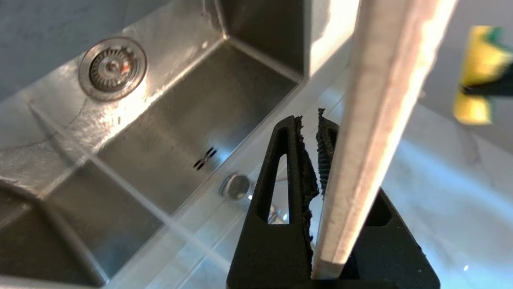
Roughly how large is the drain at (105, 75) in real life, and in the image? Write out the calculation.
Physical size ≈ 11.6 cm
Opposite edges: (87, 94), (137, 44)
Size in pixels = √((137 - 87)² + (94 - 44)²) = 71 px
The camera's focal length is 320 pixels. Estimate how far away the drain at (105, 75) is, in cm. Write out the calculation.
Distance from the camera = focal length · physical size / size in pixels = 320 · 11.6 / 71 = 52.3 cm
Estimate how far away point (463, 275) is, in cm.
55.0
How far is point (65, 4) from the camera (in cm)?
41.2
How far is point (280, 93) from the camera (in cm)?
64.0
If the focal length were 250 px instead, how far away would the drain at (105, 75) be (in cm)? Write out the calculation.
Distance from the camera = focal length · physical size / size in pixels = 250 · 11.6 / 71 = 40.8 cm
